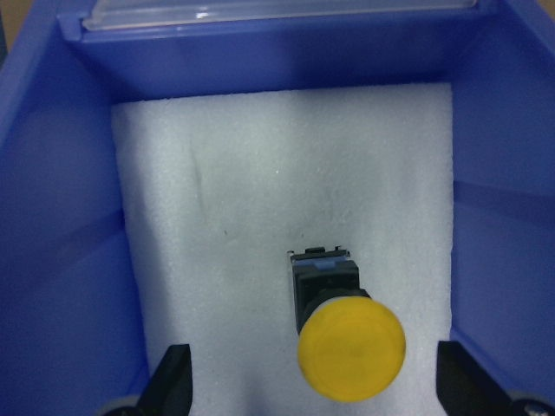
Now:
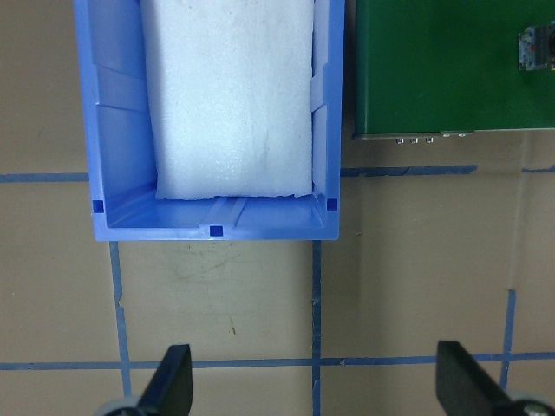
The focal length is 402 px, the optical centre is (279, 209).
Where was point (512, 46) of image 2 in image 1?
out of view
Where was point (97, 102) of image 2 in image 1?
out of view
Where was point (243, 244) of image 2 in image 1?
out of view
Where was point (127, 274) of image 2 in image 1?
out of view
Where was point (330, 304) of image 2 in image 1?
out of view
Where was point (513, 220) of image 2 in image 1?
out of view
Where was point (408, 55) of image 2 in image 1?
out of view
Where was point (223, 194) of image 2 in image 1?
out of view
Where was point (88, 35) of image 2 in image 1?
out of view
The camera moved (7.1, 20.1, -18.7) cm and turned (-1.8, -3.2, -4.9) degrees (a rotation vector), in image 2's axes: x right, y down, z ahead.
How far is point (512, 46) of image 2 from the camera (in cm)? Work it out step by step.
In image 1: out of view, so can't triangulate
Depth: about 36.7 cm
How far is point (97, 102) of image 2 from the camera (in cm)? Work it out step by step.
In image 1: out of view, so can't triangulate
Depth: about 31.3 cm
